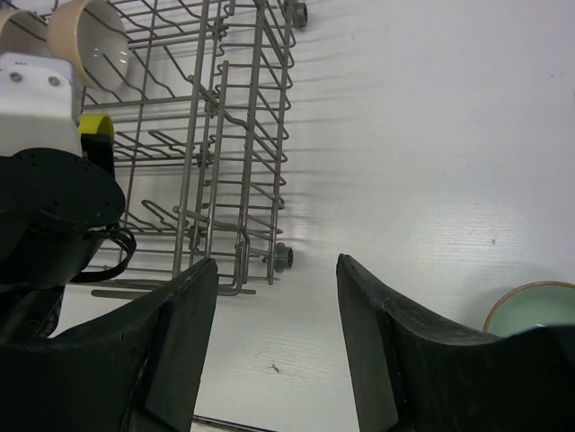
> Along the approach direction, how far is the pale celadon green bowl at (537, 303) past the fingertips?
83mm
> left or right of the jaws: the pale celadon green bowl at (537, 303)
Right
